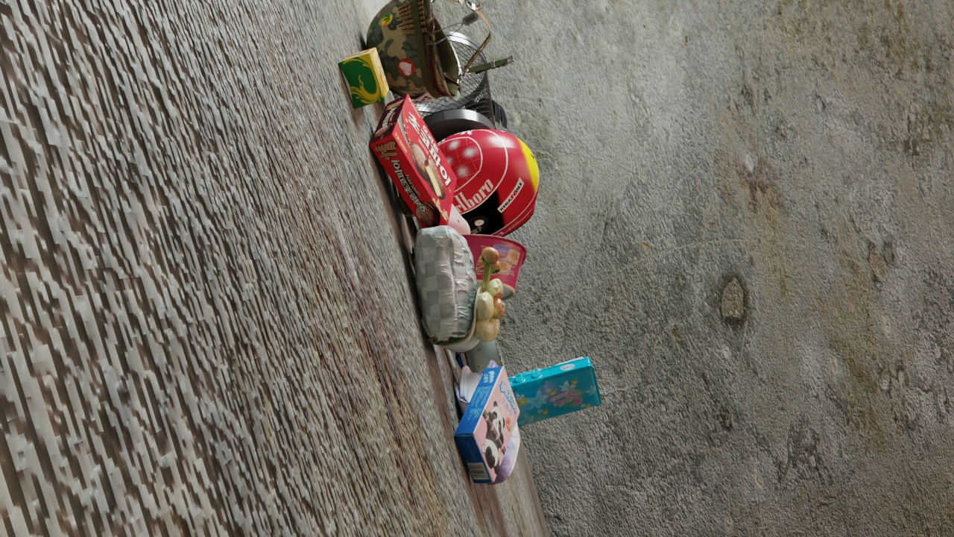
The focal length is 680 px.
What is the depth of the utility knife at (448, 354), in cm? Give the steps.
Opposite edges: (414, 261), (464, 364)
Actual size across the line of sight ≈ 17.7 cm
Size in pixels = sqrt((464 - 414)^2 + (364 - 261)^2) = 114 px
Depth = focal length * actual size / size in pixels = 680 * 17.7 / 114 = 105.6 cm
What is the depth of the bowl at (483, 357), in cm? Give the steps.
Opposite edges: (466, 361), (501, 352)
Actual size across the line of sight ≈ 7.8 cm
Size in pixels = sqrt((501 - 466)^2 + (361 - 352)^2) = 36 px
Depth = focal length * actual size / size in pixels = 680 * 7.8 / 36 = 147.3 cm
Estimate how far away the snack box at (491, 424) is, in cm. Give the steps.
Opposite edges: (490, 365), (489, 483)
Actual size across the line of sight ≈ 16.9 cm
Size in pixels = sqrt((490 - 489)^2 + (483 - 365)^2) = 118 px
Depth = focal length * actual size / size in pixels = 680 * 16.9 / 118 = 97.4 cm
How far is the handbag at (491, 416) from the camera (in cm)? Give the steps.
Opposite edges: (490, 364), (490, 483)
Actual size across the line of sight ≈ 18.9 cm
Size in pixels = 483 - 364 = 119 px
Depth = focal length * actual size / size in pixels = 680 * 18.9 / 119 = 108.0 cm
